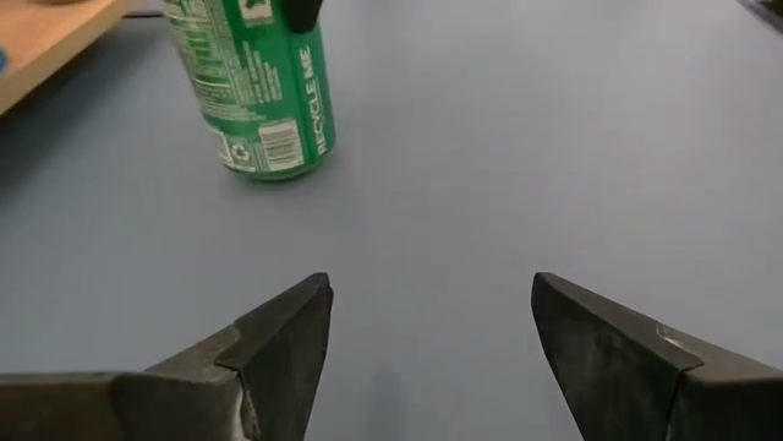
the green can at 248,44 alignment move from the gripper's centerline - Left by 7.2 centimetres, up by 7.0 centimetres.
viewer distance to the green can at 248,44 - 16.5 centimetres.
